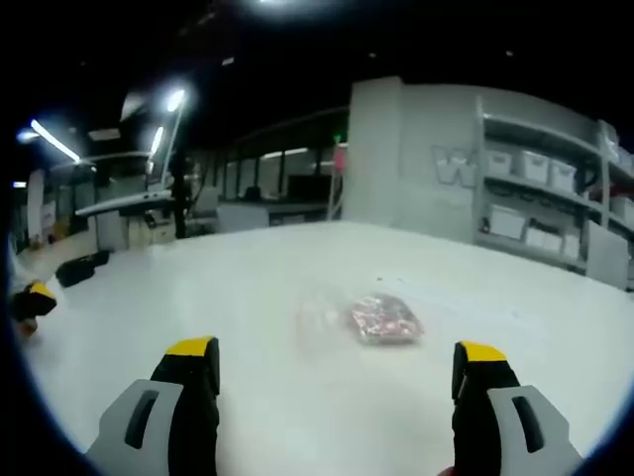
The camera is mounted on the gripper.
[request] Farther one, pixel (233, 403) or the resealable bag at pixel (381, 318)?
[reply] the resealable bag at pixel (381, 318)
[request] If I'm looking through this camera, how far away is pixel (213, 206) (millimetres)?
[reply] roughly 2778 mm
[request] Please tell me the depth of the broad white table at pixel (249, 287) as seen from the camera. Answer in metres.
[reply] roughly 0.283 m
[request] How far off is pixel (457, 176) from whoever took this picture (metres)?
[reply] roughly 2.105 m
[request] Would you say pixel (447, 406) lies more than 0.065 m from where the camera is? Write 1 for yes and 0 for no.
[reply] 1
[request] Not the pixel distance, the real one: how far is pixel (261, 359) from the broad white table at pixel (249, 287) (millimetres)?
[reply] roughly 148 mm
